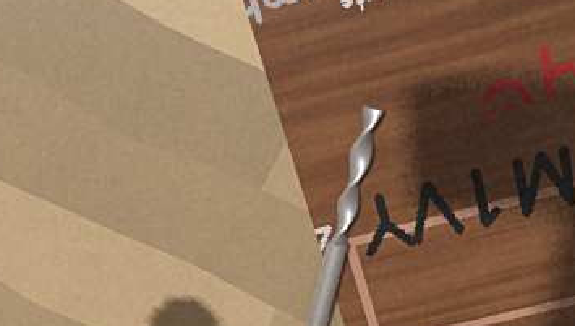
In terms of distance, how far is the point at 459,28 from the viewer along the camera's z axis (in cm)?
16.0

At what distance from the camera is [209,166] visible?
174 millimetres

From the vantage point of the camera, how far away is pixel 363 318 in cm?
18.7

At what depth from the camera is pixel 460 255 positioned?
0.180 m

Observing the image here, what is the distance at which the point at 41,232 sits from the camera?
0.596ft

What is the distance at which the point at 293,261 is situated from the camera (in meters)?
0.182
